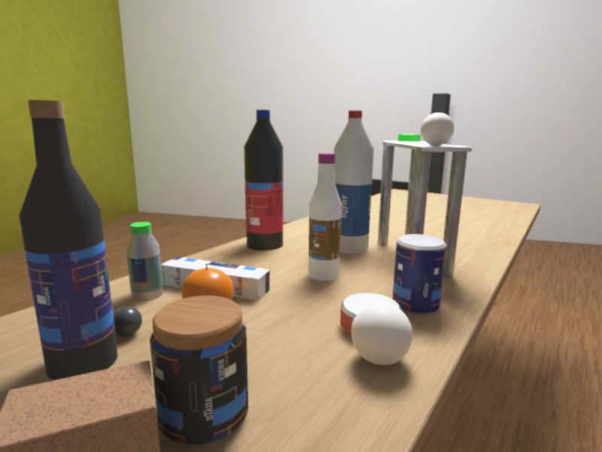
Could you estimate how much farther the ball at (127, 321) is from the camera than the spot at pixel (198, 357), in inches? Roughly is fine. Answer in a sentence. The ball at (127, 321) is more remote from the camera than the spot at pixel (198, 357) by 7 inches.
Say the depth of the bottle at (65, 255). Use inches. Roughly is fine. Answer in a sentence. The camera sees the bottle at (65, 255) at a depth of 16 inches.
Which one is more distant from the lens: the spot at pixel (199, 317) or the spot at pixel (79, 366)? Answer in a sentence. Checking the spot at pixel (199, 317) against the spot at pixel (79, 366), the farther from the camera turns out to be the spot at pixel (79, 366).
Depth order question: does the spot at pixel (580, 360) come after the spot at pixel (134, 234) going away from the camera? yep
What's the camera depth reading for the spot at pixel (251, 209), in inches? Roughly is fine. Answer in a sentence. The range from the camera to the spot at pixel (251, 209) is 35 inches.
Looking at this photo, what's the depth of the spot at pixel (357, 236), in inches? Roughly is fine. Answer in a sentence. The distance between the lens and the spot at pixel (357, 236) is 35 inches.
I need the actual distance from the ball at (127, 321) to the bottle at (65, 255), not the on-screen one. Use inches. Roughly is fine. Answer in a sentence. From the ball at (127, 321) to the bottle at (65, 255) it is 6 inches.
